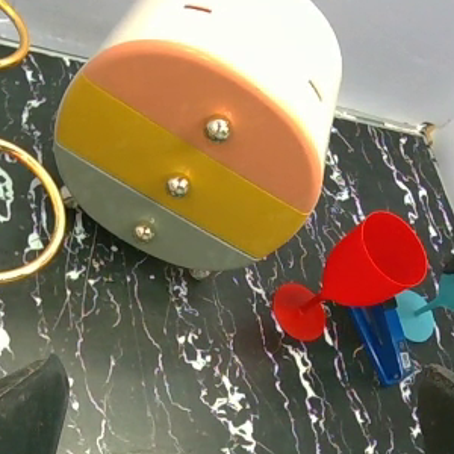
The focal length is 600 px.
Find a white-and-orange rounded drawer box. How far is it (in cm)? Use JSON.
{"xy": [194, 123], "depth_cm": 46.8}
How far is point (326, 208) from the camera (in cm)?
81.3
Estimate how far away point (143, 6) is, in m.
0.477
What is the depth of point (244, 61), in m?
0.439
